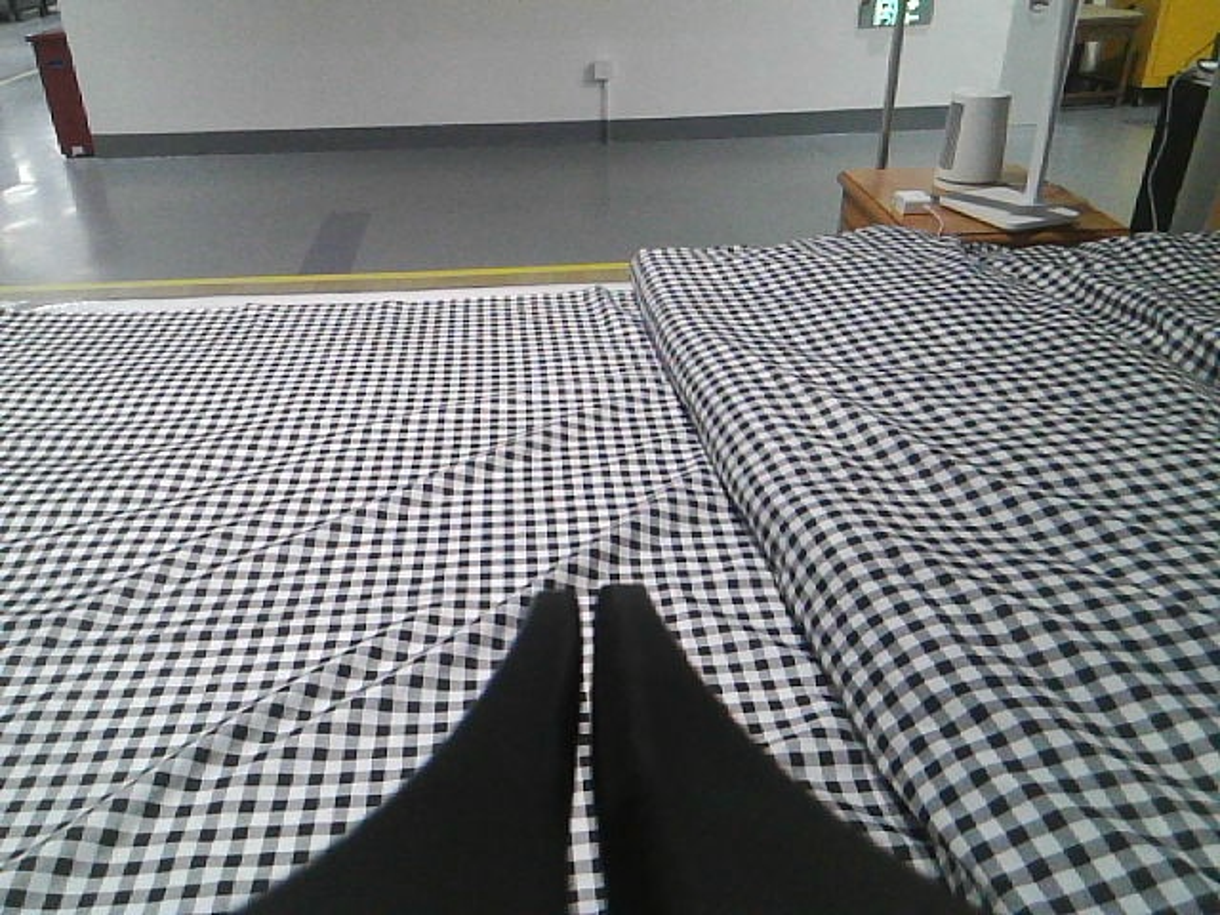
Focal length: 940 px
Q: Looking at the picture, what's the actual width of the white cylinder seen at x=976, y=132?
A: ~0.4ft
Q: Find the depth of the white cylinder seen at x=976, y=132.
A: ~6.2ft
